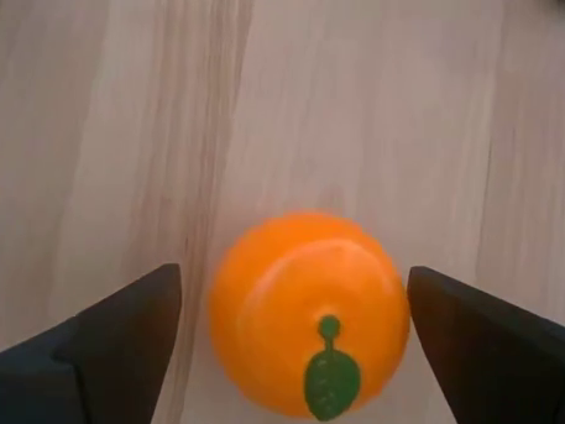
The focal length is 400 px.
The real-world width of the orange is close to 0.05 m.
